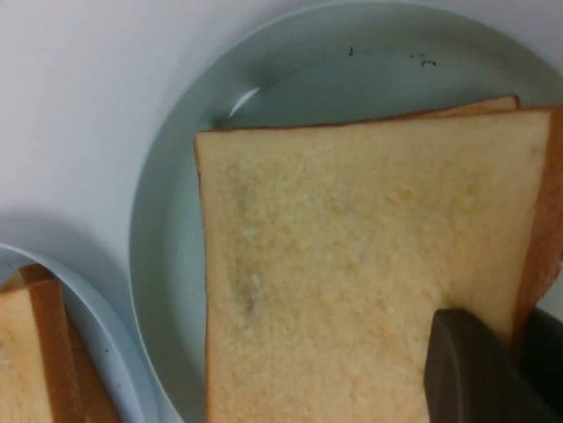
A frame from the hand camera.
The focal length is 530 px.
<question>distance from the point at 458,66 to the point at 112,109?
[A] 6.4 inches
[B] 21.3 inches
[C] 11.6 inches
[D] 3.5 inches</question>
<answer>[A]</answer>
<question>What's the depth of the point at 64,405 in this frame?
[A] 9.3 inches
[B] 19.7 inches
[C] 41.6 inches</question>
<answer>[A]</answer>
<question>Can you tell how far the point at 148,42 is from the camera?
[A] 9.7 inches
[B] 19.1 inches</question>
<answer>[A]</answer>
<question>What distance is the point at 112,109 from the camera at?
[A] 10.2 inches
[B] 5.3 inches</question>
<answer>[A]</answer>
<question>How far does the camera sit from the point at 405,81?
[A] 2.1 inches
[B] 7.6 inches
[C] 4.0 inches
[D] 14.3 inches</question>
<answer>[B]</answer>
